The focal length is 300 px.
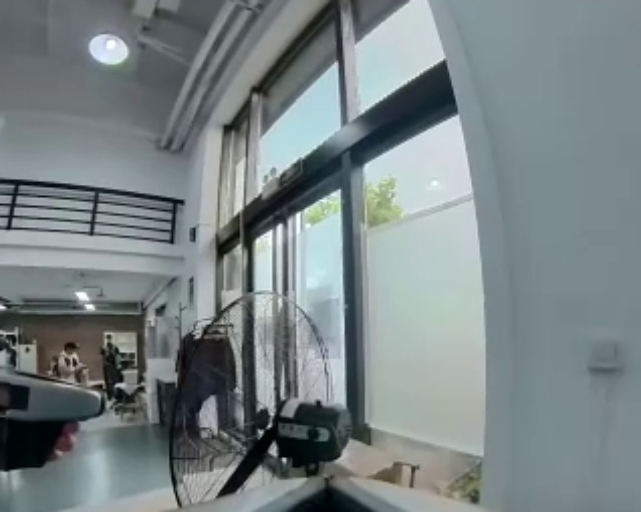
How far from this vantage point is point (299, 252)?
8.051 feet

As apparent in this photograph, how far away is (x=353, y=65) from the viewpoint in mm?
2249

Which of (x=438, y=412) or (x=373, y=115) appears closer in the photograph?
(x=438, y=412)

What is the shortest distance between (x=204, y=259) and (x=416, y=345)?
306.8 cm

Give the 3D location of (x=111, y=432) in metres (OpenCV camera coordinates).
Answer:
(-2.780, 2.156, 3.108)

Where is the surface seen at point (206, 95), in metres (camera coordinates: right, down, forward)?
(-1.512, -2.210, 3.973)

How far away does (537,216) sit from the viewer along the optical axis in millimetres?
845

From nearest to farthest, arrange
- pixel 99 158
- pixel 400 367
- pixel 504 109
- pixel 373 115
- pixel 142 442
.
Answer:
1. pixel 504 109
2. pixel 400 367
3. pixel 373 115
4. pixel 142 442
5. pixel 99 158

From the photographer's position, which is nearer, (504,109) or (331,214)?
(504,109)

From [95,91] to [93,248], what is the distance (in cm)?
251.2

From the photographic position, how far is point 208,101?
4043 mm

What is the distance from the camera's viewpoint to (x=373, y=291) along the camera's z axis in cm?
177.7

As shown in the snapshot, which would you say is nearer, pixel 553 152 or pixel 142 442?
pixel 553 152

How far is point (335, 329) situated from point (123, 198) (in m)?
4.033

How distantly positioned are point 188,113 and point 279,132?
196.7 cm

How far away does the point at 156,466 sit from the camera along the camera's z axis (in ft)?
7.524

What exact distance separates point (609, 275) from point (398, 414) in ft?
3.987

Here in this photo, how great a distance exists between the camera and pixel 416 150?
1698mm

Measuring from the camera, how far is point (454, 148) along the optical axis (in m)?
1.496

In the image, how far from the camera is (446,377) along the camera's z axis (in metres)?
1.288

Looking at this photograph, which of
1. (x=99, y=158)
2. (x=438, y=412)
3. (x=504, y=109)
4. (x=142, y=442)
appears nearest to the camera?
(x=504, y=109)

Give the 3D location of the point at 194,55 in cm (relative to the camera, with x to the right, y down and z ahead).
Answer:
(-167.2, -278.1, 383.3)

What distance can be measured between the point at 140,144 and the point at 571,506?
596.2 cm
